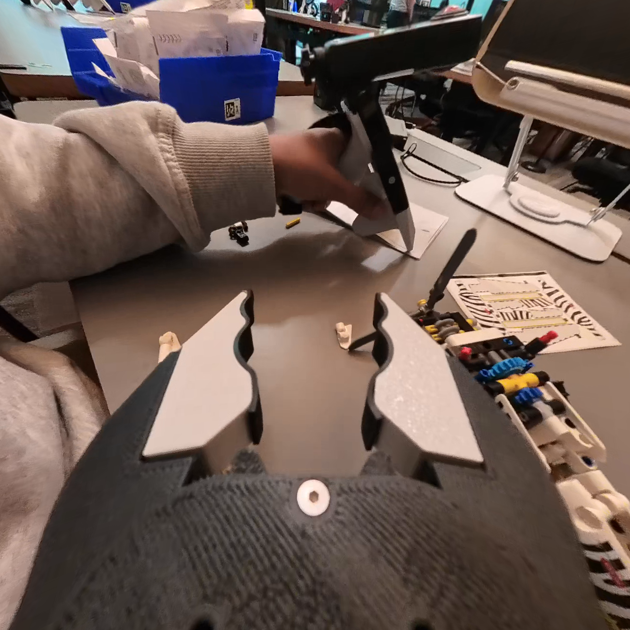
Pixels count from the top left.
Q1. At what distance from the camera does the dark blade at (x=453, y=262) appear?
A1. Estimated at 170 millimeters.

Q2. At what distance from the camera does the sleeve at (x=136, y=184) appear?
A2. Estimated at 193 millimeters.

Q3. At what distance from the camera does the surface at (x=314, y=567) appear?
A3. Estimated at 42 millimeters.

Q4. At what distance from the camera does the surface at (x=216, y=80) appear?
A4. Estimated at 426 millimeters.

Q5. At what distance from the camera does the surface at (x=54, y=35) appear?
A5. Estimated at 701 millimeters.

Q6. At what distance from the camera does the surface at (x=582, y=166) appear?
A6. Estimated at 1487 millimeters.

